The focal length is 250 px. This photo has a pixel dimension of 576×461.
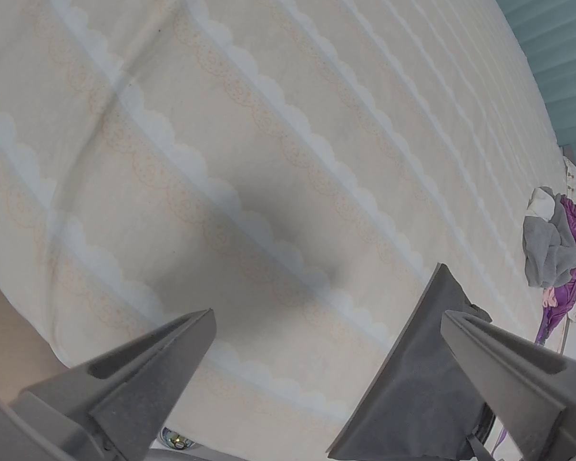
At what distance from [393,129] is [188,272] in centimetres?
21.1

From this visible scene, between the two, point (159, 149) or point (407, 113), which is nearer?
point (159, 149)

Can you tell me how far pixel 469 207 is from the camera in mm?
269

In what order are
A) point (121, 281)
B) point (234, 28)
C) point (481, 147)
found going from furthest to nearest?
point (481, 147), point (234, 28), point (121, 281)

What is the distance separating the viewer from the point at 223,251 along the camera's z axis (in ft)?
0.499

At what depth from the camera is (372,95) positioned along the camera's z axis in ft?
0.658

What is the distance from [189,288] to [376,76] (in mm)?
241

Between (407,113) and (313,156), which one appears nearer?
(313,156)

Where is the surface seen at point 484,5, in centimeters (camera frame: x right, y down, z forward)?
(56.9, -67.0, 40.2)

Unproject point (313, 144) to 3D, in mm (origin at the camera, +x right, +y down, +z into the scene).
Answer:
(18, -64, 176)

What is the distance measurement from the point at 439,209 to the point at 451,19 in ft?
1.247

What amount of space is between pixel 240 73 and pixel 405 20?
0.837 feet

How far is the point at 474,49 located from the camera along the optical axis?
0.313 meters

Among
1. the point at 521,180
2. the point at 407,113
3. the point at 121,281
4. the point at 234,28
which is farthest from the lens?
the point at 521,180

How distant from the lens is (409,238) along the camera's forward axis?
219 mm

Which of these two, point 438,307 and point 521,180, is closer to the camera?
point 438,307

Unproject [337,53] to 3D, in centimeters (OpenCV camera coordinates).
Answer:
(4.0, -15.8, 18.4)

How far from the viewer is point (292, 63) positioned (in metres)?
0.167

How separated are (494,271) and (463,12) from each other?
0.533 m

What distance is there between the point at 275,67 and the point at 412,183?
166 mm

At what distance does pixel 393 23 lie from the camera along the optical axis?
0.216 m

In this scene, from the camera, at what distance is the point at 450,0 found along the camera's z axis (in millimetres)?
293

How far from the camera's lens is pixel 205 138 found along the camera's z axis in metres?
0.146
